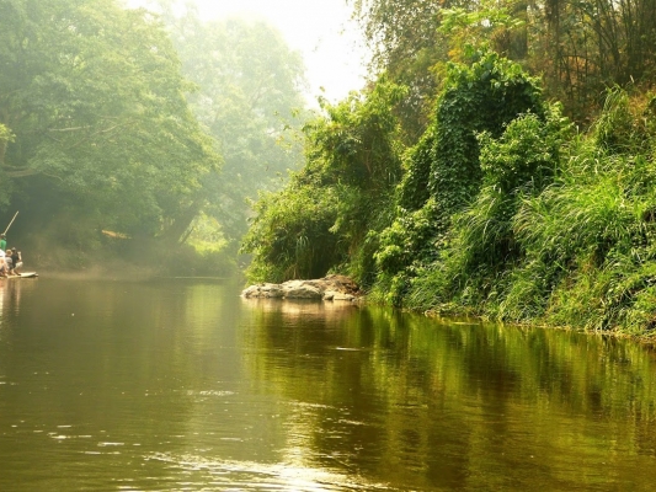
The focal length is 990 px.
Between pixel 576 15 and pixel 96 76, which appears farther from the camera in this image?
pixel 96 76

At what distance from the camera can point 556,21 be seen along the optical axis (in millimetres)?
21343

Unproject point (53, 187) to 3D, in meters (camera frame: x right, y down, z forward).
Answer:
(-12.98, -2.77, 46.92)

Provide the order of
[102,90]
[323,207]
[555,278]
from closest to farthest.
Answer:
[555,278] < [323,207] < [102,90]

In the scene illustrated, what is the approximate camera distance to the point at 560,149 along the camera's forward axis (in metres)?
17.6

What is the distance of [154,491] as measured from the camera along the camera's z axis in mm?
4021

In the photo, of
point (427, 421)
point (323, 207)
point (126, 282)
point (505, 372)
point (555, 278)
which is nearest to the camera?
point (427, 421)

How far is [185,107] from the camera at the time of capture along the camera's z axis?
50.7 m

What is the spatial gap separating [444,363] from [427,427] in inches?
131

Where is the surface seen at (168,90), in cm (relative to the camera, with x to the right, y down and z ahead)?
(-813, -792, 5036)

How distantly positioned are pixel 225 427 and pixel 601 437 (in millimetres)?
2076

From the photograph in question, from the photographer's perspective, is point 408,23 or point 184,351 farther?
point 408,23

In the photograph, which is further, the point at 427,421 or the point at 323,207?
the point at 323,207

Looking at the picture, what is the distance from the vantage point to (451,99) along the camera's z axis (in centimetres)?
2013

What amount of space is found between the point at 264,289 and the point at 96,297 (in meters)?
4.13

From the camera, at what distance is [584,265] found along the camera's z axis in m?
13.9

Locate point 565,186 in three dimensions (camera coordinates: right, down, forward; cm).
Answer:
(386, -97, 1603)

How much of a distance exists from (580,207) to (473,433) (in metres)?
9.85

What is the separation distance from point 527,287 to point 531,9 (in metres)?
11.8

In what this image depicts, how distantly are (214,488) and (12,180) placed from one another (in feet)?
138

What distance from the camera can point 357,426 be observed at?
18.3 feet

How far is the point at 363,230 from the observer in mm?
23897

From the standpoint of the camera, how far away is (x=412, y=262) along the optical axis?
1904 cm
